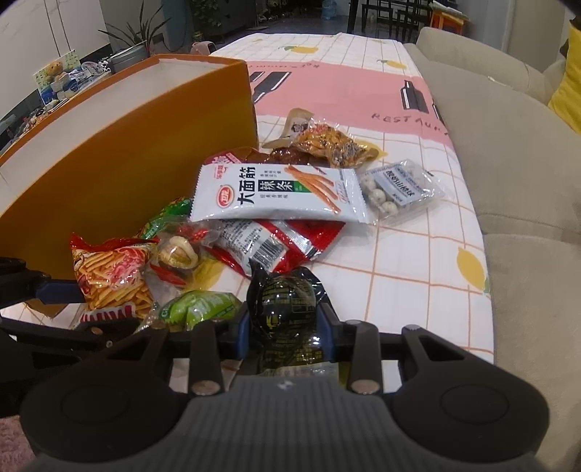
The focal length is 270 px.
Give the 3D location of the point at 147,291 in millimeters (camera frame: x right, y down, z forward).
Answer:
(-102, 34, 179)

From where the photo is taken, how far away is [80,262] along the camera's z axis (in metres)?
0.156

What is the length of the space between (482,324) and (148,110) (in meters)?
0.319

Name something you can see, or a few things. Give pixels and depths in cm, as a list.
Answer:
- white packet [280,194]: 21.1 cm
- tablecloth [407,118]: 34.8 cm
- black packet [283,309]: 13.4 cm

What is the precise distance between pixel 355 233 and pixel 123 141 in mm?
209

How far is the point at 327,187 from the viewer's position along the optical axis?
0.222m

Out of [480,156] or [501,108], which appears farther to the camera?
[501,108]

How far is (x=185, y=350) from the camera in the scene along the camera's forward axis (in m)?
0.084

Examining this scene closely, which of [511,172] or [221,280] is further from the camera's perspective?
[511,172]

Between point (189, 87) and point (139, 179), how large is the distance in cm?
9.0

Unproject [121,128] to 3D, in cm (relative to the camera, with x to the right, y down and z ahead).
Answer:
(-12.7, -9.0, 16.7)

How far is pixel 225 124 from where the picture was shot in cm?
24.4

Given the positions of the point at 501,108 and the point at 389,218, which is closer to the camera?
the point at 389,218

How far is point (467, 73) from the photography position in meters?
0.552

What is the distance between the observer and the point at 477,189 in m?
0.276

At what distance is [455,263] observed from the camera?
0.675 feet

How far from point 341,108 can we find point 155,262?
339 mm

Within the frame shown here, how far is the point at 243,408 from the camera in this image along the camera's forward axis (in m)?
0.049
